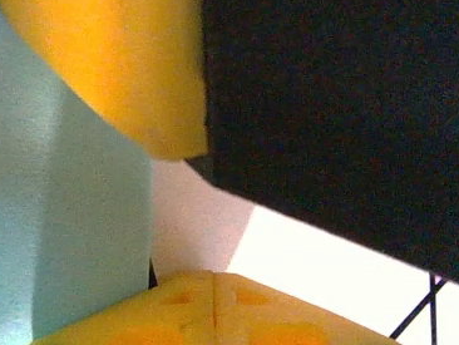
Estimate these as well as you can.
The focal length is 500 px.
Pointing the fingers straight at the blue paper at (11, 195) calls for a shift of 2.7 cm left and 3.3 cm up.
